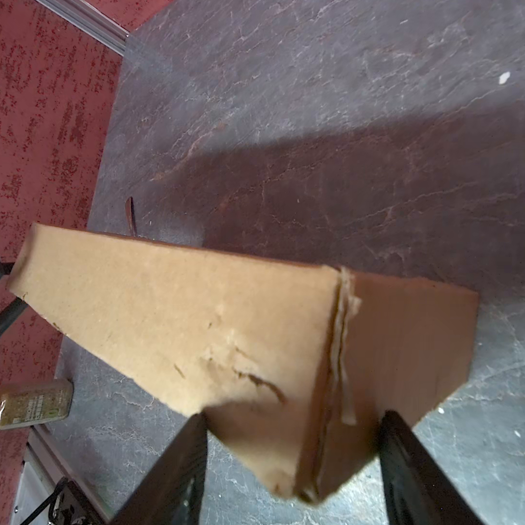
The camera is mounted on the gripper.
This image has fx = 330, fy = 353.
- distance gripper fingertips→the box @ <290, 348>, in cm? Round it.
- approximately 3 cm
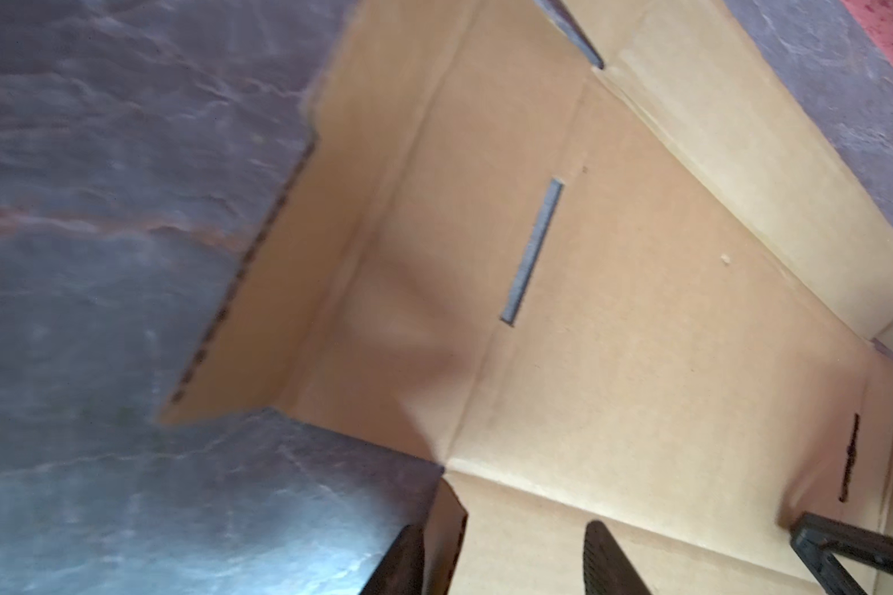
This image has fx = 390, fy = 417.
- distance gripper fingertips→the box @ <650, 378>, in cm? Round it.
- approximately 11 cm
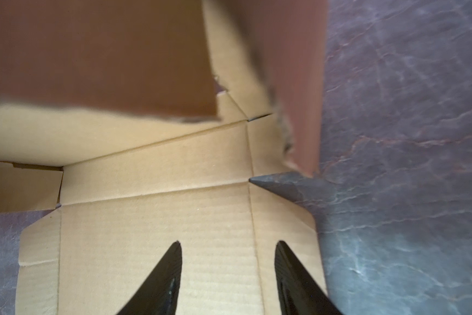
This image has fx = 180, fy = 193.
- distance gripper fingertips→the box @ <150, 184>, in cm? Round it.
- approximately 13 cm
